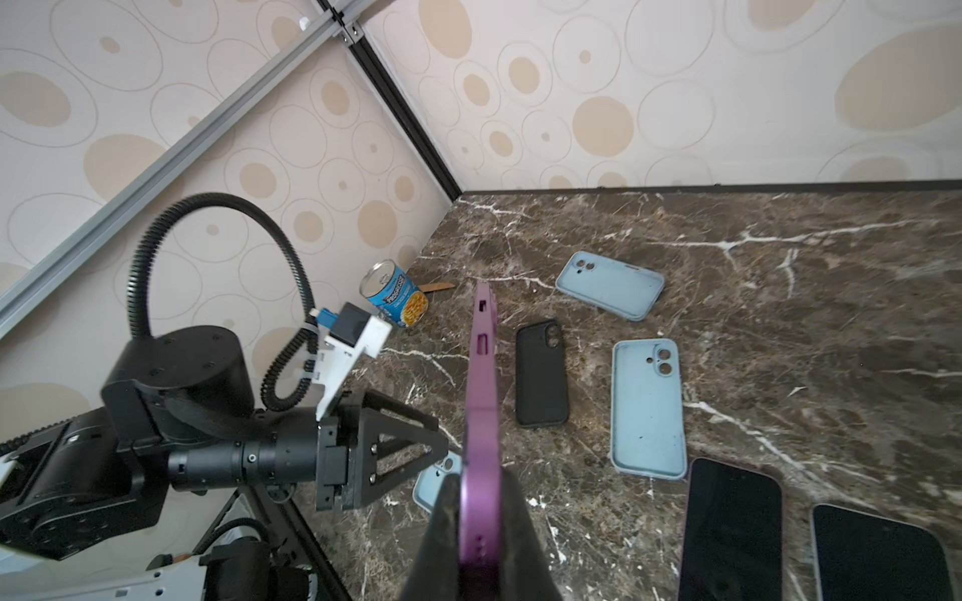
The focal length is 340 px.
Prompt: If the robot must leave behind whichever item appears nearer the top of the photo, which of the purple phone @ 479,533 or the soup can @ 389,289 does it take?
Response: The purple phone

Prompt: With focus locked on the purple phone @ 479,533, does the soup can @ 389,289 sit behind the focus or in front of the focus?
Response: Behind the focus

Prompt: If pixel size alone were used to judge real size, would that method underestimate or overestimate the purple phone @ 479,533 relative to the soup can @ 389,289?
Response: Overestimate

